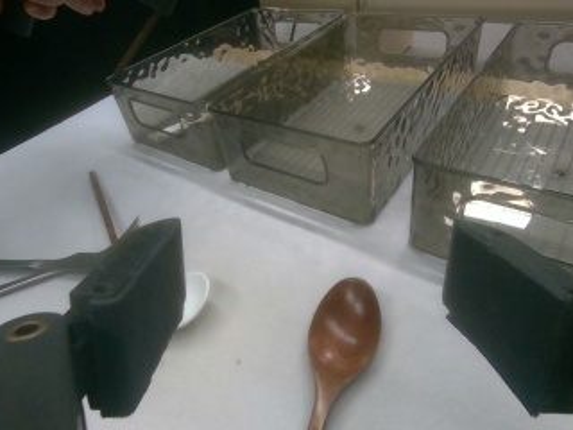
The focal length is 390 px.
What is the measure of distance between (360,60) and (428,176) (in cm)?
31.2

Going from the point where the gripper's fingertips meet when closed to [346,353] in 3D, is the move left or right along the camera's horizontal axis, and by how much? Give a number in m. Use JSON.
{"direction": "right", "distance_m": 0.027}

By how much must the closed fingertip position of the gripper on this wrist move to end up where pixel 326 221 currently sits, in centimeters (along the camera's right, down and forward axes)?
(2.6, -0.4, 20.4)

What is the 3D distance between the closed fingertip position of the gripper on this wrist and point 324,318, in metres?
0.133

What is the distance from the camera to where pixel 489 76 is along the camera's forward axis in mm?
341

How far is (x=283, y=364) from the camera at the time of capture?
0.764 ft

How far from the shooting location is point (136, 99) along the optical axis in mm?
395

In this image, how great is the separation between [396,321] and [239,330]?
0.101 metres

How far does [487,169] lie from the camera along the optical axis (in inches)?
13.19

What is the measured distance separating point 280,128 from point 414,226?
4.69 inches

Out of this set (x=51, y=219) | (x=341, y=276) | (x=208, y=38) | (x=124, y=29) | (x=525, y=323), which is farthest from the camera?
(x=124, y=29)

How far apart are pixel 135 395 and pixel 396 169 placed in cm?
27.7

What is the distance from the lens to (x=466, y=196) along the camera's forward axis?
22.8cm

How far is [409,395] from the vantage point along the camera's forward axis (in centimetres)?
21.0

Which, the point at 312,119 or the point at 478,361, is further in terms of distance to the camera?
the point at 312,119

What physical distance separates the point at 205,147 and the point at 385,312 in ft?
0.757

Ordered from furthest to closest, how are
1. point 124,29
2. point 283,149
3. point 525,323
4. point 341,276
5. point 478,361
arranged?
point 124,29, point 283,149, point 341,276, point 478,361, point 525,323

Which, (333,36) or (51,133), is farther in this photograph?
(51,133)

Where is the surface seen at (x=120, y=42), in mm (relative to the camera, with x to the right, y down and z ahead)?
(-297, -309, 687)

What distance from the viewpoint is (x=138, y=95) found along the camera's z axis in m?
0.388

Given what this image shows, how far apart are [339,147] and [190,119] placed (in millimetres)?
160

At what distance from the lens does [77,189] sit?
40.6 centimetres

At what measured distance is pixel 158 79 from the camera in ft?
1.539

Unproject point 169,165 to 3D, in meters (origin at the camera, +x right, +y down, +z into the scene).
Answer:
(-0.126, -0.053, 0.414)

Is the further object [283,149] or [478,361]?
[283,149]

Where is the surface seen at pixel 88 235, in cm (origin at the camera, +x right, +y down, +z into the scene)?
(-18.0, 1.9, 34.8)

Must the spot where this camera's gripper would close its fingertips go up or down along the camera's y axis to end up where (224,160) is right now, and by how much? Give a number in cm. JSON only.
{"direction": "up", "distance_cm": 6.0}
